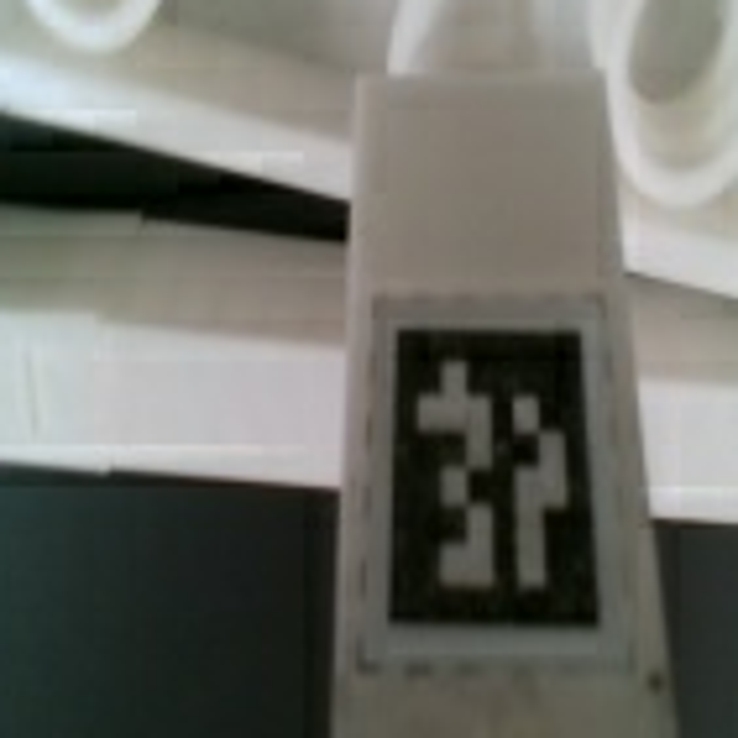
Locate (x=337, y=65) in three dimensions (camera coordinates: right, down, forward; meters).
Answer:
(-0.007, -0.038, 0.187)

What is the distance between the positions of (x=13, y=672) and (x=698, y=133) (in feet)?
0.665

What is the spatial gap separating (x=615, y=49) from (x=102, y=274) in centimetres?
11.3

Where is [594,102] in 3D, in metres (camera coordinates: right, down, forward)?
(0.026, -0.017, 0.095)

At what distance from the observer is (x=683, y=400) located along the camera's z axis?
0.583 ft

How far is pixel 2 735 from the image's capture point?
0.254 meters

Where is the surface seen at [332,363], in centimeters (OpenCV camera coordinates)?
(-0.8, -0.1, 17.9)

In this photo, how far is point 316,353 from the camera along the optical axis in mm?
179

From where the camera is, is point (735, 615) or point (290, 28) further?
point (735, 615)

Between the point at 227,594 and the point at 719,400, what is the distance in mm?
135

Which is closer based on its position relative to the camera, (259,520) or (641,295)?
(641,295)

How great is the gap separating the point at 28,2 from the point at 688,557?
0.176 m

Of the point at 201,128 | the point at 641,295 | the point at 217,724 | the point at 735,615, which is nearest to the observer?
the point at 201,128

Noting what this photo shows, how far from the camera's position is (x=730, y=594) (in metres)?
0.225

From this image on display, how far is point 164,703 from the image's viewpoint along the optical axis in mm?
248

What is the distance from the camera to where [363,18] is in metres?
0.184

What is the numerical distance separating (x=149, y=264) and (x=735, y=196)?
0.128m

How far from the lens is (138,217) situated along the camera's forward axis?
202 mm

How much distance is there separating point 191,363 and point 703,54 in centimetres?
11.7

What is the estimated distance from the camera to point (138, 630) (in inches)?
9.47

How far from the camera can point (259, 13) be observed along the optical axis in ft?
0.608

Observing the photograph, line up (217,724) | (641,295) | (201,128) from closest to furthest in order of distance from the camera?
(201,128), (641,295), (217,724)
